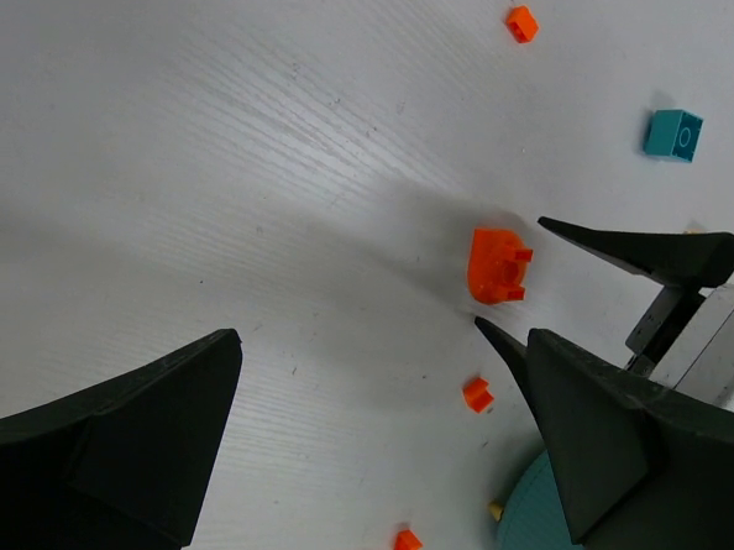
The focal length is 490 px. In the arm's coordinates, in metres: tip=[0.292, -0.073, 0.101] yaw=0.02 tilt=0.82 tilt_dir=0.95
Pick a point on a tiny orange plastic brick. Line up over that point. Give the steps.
Tiny orange plastic brick: at (520, 21)
Spot straight below the gripper: (278, 278)
Offset right in the picture: about 0.136 m
Offset up in the picture: about 0.123 m
Picture right, in the arm's axes = (cos(yaw), sin(yaw)) = (cos(0.02), sin(0.02)) = (1.000, 0.020)
Picture up, in the arm's axes = (-sin(yaw), cos(yaw)) = (-0.020, 1.000)
Move = offset right * picture right + offset up * picture up = 0.136 * (1.000, 0.020) + 0.123 * (-0.020, 1.000) = (0.134, 0.126) m
Goal = tip + move = (0.292, -0.073) + (0.134, 0.126) = (0.426, 0.053) m
Distance to move = sqrt(0.134^2 + 0.126^2) = 0.184 m
Lined up already (within 0.02 m)? 0.184 >= 0.02, so no
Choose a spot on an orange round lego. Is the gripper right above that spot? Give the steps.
Orange round lego: at (501, 258)
Spot straight below the gripper: (278, 278)
Offset right in the picture: about 0.128 m
Offset up in the picture: about -0.004 m
Picture right, in the arm's axes = (cos(yaw), sin(yaw)) = (cos(0.02), sin(0.02)) = (1.000, 0.020)
Picture up, in the arm's axes = (-sin(yaw), cos(yaw)) = (-0.020, 1.000)
Move = offset right * picture right + offset up * picture up = 0.128 * (1.000, 0.020) + (-0.004) * (-0.020, 1.000) = (0.128, -0.001) m
Goal = tip + move = (0.292, -0.073) + (0.128, -0.001) = (0.420, -0.074) m
Distance to move = sqrt(0.128^2 + (-0.001)^2) = 0.128 m
Lined up (within 0.02 m)? 0.128 >= 0.02, so no
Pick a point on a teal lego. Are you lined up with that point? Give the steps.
Teal lego: at (674, 132)
Spot straight below the gripper: (278, 278)
Offset right in the picture: about 0.275 m
Offset up in the picture: about 0.070 m
Picture right, in the arm's axes = (cos(yaw), sin(yaw)) = (cos(0.02), sin(0.02)) = (1.000, 0.020)
Picture up, in the arm's axes = (-sin(yaw), cos(yaw)) = (-0.020, 1.000)
Move = offset right * picture right + offset up * picture up = 0.275 * (1.000, 0.020) + 0.070 * (-0.020, 1.000) = (0.274, 0.076) m
Goal = tip + move = (0.292, -0.073) + (0.274, 0.076) = (0.566, 0.003) m
Distance to move = sqrt(0.274^2 + 0.076^2) = 0.284 m
Lined up (within 0.02 m)? 0.284 >= 0.02, so no
